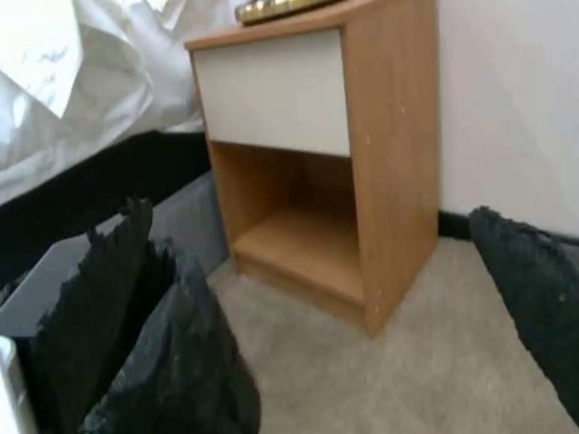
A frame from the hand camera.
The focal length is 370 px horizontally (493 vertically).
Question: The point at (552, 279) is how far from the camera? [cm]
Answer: About 8.8cm.

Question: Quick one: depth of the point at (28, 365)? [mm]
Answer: About 68mm from the camera.

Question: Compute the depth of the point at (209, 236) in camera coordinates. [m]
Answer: About 0.935m from the camera.

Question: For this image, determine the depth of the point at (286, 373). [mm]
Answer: I'd estimate 674mm.

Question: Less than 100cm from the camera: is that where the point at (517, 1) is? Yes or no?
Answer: yes

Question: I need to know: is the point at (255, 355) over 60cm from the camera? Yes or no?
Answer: yes

